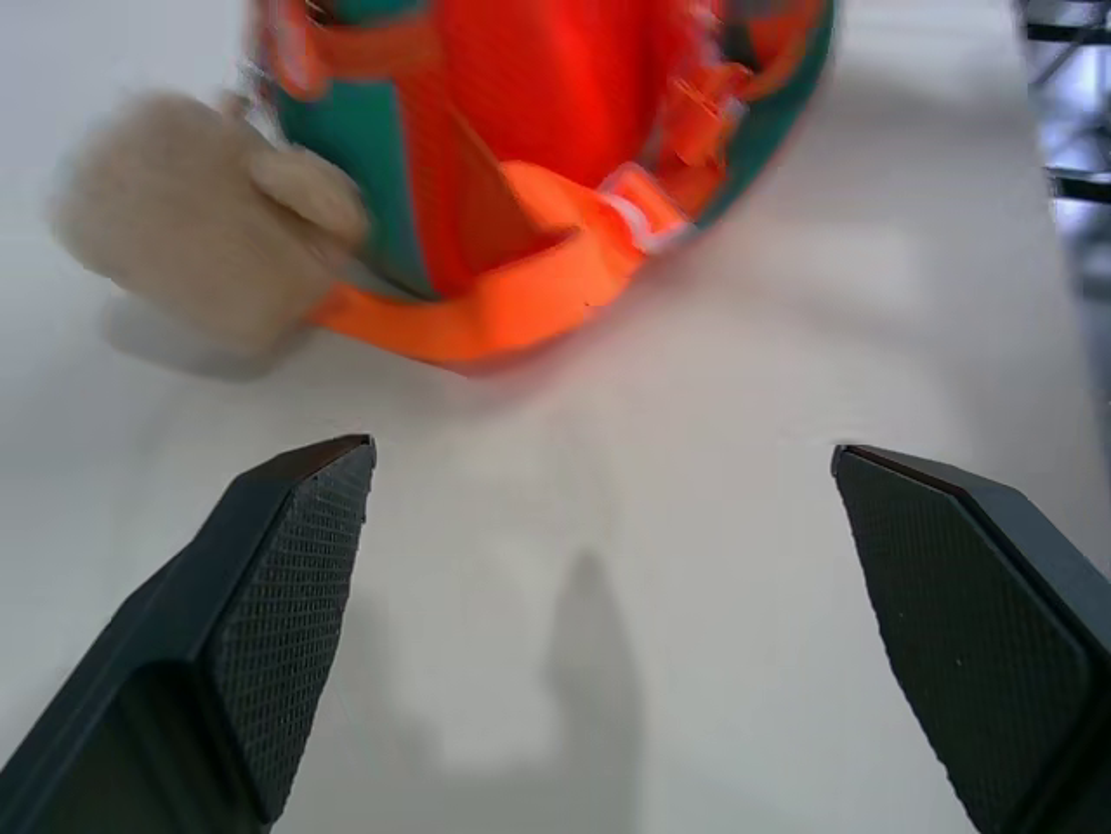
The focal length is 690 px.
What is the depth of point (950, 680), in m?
0.07
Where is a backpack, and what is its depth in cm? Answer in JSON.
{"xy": [537, 157], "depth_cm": 20.8}
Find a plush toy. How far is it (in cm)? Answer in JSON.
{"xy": [197, 218], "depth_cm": 19.4}
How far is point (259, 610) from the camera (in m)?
0.07
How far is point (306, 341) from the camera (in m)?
0.25
